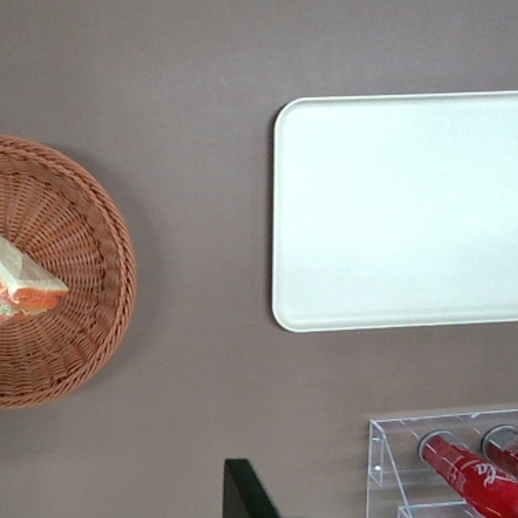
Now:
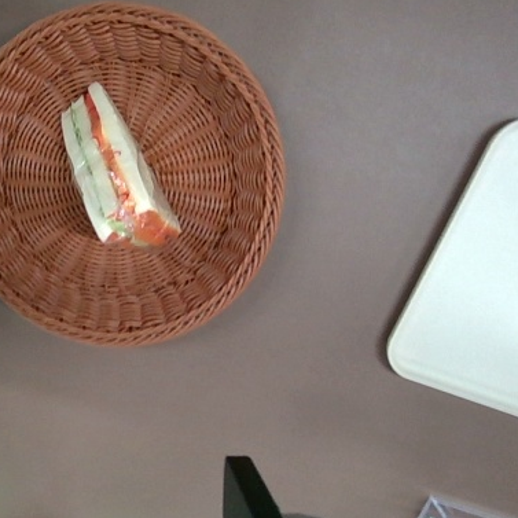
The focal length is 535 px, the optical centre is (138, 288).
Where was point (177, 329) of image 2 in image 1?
[94, 366]
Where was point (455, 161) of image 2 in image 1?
[257, 151]
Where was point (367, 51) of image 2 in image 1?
[152, 99]
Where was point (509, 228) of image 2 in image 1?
[322, 185]
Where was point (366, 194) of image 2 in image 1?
[201, 202]
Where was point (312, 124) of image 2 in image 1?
[136, 167]
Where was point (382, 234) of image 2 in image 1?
[229, 227]
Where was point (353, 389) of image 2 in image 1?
[265, 357]
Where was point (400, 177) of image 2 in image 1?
[221, 180]
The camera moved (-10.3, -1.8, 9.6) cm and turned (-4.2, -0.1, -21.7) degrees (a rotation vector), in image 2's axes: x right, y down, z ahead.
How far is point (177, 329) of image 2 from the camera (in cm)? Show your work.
Same point in image 1: (94, 366)
Lens distortion: small
Without the rotation = (94, 366) rotated by (4.2, 0.1, 21.7) degrees = (77, 306)
Parallax in x = 77 - 177 = -100 px
Pixels from centre = 77 - 138 = -61 px
Depth = (focal length · move right - pixels from centre · move ahead) / parallax = (535 · (-10.3) - (-61) · 9.6) / (-100) = (-5510.5 - (-585.6)) / (-100) = -4924.9 / (-100) = 49.2 cm
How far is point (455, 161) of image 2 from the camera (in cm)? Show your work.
Same point in image 1: (257, 151)
Lens distortion: small
Without the rotation = (257, 151) rotated by (4.2, 0.1, 21.7) degrees = (311, 165)
Parallax in x = 311 - 455 = -144 px
Pixels from centre = 311 - 138 = 173 px
Depth = (focal length · move right - pixels from centre · move ahead) / parallax = (535 · (-10.3) - 173 · 9.6) / (-144) = (-5510.5 - 1660.8) / (-144) = -7171.3 / (-144) = 49.8 cm
